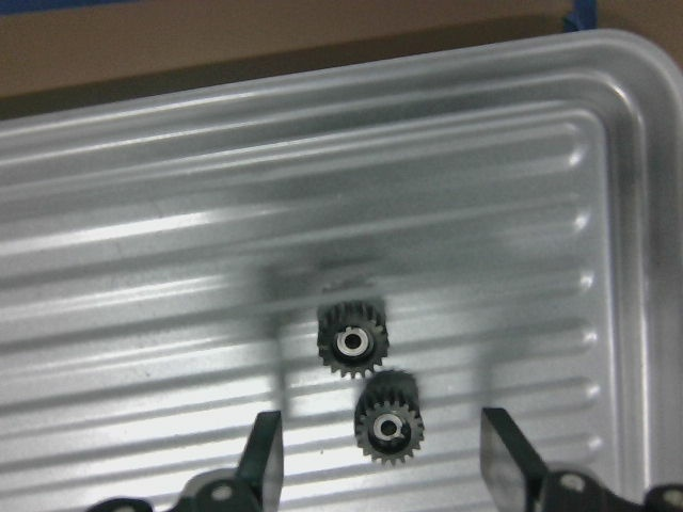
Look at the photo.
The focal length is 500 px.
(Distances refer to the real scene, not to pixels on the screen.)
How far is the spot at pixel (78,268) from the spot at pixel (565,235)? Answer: I get 14.9 centimetres.
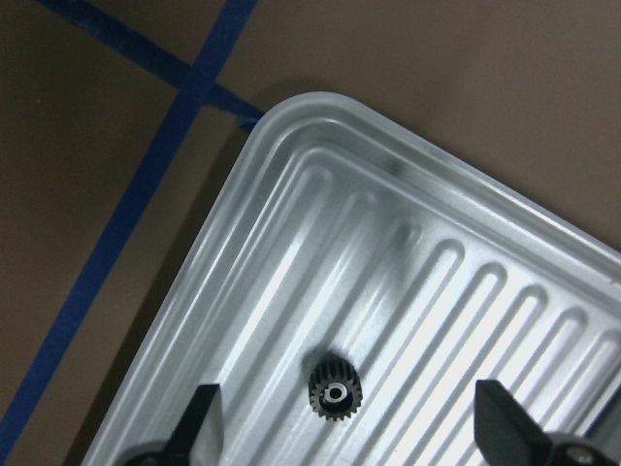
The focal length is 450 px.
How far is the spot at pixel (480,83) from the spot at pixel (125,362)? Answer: I get 18.3 centimetres.
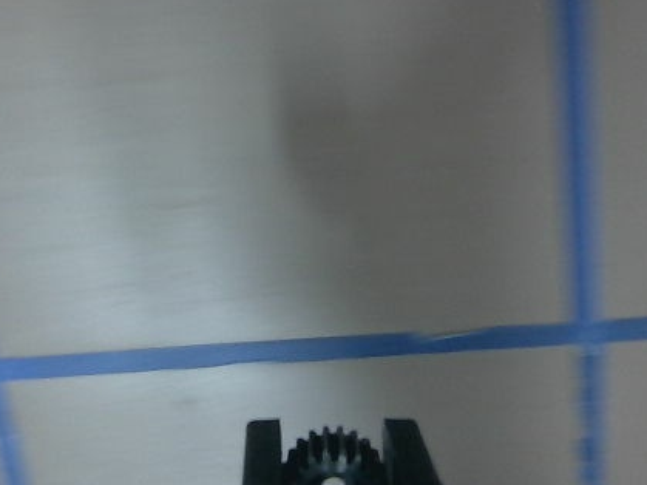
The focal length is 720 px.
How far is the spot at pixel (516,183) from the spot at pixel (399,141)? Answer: I get 4.7 centimetres.
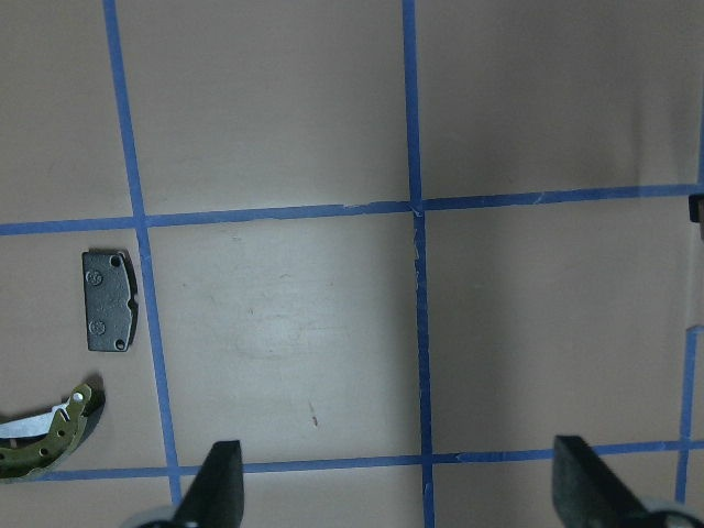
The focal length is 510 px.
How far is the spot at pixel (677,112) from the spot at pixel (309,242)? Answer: I get 32.4 centimetres.
